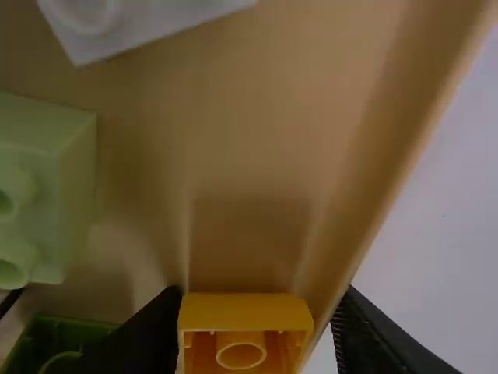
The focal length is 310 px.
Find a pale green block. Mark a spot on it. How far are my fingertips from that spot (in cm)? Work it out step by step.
Where the fingertips would meet: pixel (257, 300), depth ≈ 9.5 cm
Pale green block: pixel (55, 187), depth ≈ 4.8 cm
Ahead = object depth − fingertip depth = 4.8 − 9.5 = -4.7 cm
Right of the fingertips ≈ -3.2 cm
Down from the fingertips ≈ -3.5 cm
Straight-line distance = √(ahead² + right² + down²) = √((-4.7)² + (-3.2)² + (-3.5)²) = 6.7 cm
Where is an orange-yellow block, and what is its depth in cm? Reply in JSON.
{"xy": [245, 312], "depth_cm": 7.2}
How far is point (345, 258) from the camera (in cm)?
8.1
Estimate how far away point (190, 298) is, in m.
0.076
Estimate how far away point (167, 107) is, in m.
0.061
